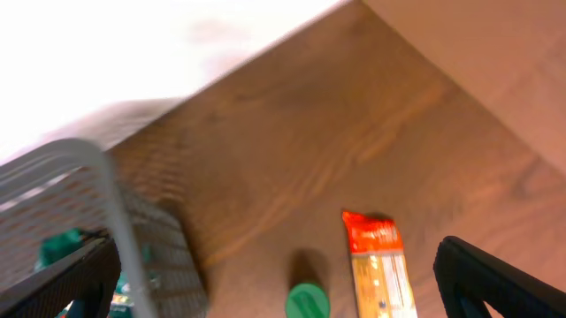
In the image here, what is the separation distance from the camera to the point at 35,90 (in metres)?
0.44

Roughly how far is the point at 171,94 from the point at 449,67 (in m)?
0.59

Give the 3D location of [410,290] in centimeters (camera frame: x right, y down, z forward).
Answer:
(20.7, 21.0, 45.1)

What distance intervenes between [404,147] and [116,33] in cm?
53.7

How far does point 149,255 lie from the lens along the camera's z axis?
0.35m

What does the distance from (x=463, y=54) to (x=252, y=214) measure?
52.8 cm

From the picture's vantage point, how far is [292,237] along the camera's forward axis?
529 millimetres

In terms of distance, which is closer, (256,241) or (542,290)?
(542,290)

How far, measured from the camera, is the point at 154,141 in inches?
25.09

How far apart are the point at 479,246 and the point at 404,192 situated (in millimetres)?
147

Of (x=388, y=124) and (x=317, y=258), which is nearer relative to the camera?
(x=317, y=258)

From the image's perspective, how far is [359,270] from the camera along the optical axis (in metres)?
0.47

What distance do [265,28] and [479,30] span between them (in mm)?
428

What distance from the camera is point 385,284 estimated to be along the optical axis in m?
0.45

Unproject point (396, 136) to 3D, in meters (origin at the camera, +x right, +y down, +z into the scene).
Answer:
(0.229, -0.042, 0.563)

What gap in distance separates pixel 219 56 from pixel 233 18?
88 millimetres

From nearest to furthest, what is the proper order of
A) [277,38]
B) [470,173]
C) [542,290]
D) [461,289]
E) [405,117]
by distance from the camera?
[542,290] < [461,289] < [470,173] < [405,117] < [277,38]

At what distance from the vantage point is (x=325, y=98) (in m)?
0.61

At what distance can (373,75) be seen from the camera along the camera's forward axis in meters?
0.61

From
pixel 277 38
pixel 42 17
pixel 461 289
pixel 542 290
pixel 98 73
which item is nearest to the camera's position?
pixel 542 290

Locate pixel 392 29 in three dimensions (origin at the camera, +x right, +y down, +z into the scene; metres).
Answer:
(0.254, -0.291, 0.647)

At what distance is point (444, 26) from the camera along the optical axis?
0.58 metres

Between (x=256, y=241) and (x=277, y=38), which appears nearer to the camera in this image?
(x=256, y=241)
